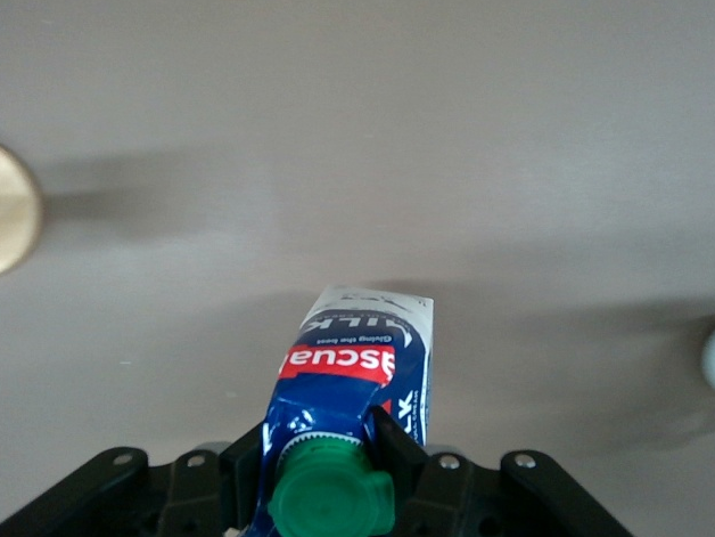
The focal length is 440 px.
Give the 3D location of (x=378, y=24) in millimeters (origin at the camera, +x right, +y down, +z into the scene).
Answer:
(18, -209, 377)

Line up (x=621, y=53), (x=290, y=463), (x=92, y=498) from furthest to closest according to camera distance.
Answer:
(x=621, y=53), (x=290, y=463), (x=92, y=498)

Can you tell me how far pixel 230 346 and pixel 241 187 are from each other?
14.1 centimetres

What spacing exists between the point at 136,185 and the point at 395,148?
0.23 m

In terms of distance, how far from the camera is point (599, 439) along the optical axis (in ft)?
1.31

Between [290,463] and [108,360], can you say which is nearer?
[290,463]

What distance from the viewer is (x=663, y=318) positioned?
1.285 ft

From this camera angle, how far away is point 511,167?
38.4cm

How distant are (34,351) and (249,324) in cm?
19.8

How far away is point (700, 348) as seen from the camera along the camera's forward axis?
15.46 inches

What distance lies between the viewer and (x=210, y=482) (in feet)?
0.33

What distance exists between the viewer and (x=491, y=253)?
389mm

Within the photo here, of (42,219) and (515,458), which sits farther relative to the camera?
(42,219)

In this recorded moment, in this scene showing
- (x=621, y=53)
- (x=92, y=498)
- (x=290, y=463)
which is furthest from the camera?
(x=621, y=53)

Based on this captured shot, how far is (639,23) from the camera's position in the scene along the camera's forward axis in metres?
0.38

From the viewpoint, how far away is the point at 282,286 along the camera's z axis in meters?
0.39

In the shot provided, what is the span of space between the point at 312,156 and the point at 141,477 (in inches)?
12.41

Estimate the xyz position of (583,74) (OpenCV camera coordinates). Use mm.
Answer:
(196, -168, 379)

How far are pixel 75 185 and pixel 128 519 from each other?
0.37 metres

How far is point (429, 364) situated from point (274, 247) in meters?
0.23

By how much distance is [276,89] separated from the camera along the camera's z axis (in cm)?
38.1

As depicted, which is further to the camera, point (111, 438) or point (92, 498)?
point (111, 438)

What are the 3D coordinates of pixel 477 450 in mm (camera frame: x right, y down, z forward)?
(110, 167, 400)
